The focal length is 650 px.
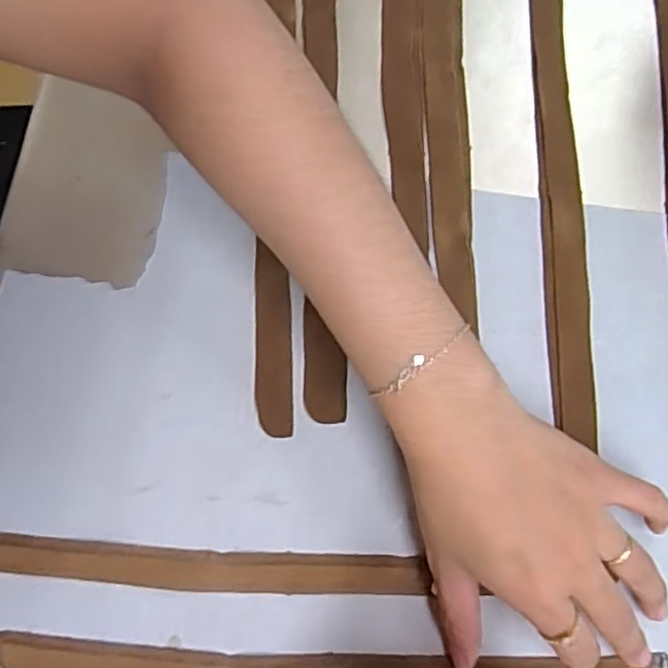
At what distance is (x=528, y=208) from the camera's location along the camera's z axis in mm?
353

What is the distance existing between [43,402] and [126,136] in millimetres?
153

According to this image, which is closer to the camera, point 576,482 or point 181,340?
point 576,482

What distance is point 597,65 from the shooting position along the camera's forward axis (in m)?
0.36

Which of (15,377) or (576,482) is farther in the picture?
(15,377)

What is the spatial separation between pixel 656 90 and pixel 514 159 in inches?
3.64

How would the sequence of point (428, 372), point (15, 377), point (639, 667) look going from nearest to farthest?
point (428, 372), point (639, 667), point (15, 377)

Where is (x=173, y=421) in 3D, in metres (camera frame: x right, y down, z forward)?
(-0.083, 0.045, 0.347)

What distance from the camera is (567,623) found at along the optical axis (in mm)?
280

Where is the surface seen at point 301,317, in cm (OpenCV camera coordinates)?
(-1.7, -0.9, 34.3)

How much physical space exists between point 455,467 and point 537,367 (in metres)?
0.10

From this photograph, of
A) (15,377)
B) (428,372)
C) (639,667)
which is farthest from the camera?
(15,377)

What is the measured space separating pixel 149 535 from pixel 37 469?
0.225 ft

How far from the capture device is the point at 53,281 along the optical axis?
35.6cm

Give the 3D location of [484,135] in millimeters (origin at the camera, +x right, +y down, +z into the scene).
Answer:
(86, -113, 358)

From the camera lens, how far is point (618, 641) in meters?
0.30

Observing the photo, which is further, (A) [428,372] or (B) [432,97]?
(B) [432,97]

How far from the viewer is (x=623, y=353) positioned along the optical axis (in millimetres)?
341

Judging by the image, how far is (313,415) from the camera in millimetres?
344

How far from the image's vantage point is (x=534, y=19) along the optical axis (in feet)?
1.20

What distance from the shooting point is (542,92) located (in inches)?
14.19

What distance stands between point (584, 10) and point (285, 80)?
218mm

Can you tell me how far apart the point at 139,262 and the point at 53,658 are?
199mm
